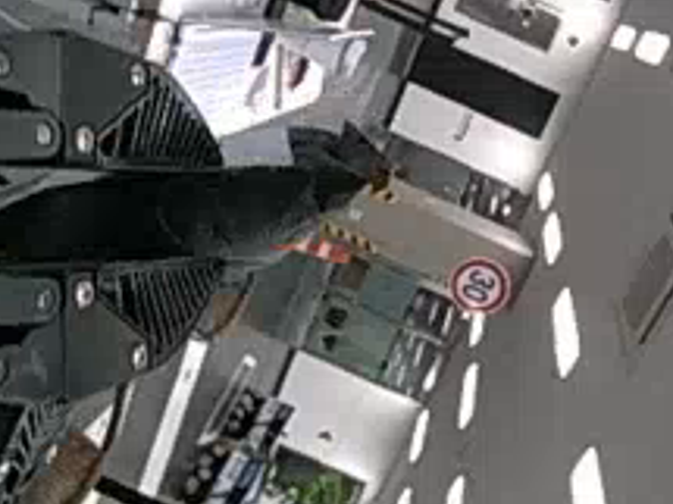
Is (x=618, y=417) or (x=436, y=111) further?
(x=436, y=111)

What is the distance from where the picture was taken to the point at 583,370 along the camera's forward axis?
4.570m

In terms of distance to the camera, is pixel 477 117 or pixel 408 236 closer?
pixel 408 236

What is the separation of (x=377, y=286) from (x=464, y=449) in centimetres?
454.8

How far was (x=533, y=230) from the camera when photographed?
8.353 meters

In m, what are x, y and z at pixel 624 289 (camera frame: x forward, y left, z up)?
(4.430, -1.970, -0.262)

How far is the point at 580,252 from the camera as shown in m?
5.796

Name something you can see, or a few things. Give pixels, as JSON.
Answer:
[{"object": "package", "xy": [120, 220]}]

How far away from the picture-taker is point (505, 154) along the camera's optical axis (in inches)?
368.00

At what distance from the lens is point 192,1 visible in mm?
1067

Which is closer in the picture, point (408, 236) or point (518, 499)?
point (518, 499)

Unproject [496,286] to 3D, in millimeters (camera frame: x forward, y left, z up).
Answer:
(5471, -1319, -284)

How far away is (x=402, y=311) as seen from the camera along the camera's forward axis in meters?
11.294

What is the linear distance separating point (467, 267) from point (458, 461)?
2.648 metres

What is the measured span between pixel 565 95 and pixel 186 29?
8.707 metres

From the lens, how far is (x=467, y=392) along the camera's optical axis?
8080 millimetres

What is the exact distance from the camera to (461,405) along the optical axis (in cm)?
821.1

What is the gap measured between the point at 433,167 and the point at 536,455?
5492mm
